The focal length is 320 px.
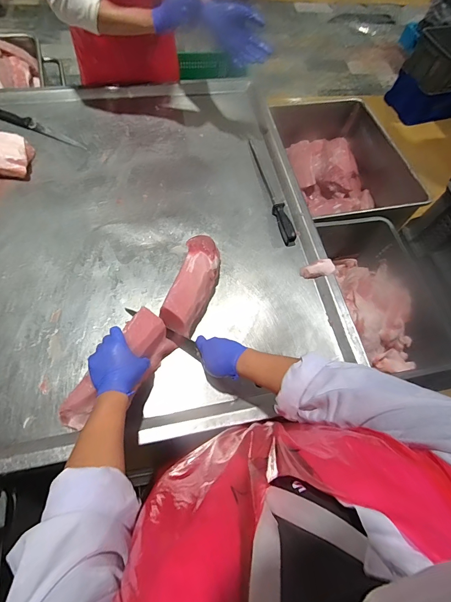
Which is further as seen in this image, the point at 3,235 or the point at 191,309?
the point at 3,235

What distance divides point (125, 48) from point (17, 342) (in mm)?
961

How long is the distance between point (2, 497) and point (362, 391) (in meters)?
0.73

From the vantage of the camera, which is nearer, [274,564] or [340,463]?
[274,564]

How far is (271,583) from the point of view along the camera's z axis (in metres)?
0.22

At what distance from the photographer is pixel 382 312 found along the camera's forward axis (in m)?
1.06

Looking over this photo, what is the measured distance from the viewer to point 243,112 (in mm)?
1139

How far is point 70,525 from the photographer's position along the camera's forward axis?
0.38 m

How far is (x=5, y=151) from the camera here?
0.88 meters

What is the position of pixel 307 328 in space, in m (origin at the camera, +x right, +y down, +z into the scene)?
(0.200, 0.065, 0.807)

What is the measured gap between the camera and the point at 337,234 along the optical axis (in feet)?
4.10

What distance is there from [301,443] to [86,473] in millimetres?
276

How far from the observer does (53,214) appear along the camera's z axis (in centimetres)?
87.3

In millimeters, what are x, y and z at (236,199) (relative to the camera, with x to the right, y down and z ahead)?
(34, -312, 977)

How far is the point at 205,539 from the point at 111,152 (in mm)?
1028

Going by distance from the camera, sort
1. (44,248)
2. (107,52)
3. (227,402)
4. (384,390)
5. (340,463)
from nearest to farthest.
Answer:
(340,463)
(384,390)
(227,402)
(44,248)
(107,52)

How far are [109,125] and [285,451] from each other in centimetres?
108.1

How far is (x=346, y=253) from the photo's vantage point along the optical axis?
1268 mm

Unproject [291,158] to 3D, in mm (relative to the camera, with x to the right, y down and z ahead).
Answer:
(317, -693, 1541)

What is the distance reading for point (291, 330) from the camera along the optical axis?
801mm

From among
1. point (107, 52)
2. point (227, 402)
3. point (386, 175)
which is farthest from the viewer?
point (386, 175)

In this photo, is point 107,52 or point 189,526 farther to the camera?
point 107,52

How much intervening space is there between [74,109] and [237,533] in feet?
4.02
